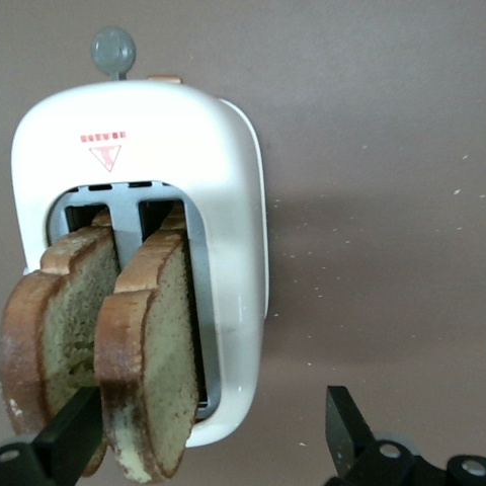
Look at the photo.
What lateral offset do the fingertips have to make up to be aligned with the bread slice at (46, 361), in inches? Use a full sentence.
Relative to the jaws, the side-to-side position of the bread slice at (46, 361) is 2.6 inches left.
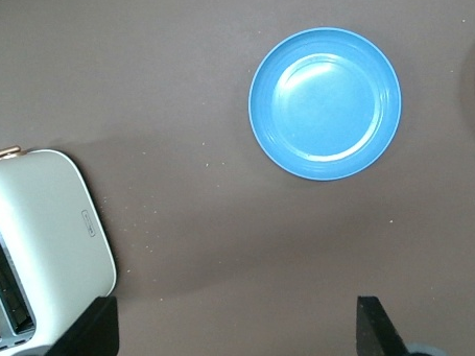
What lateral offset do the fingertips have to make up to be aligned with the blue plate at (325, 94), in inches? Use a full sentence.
Relative to the jaws, the side-to-side position of the blue plate at (325, 94) is 3.6 inches right.
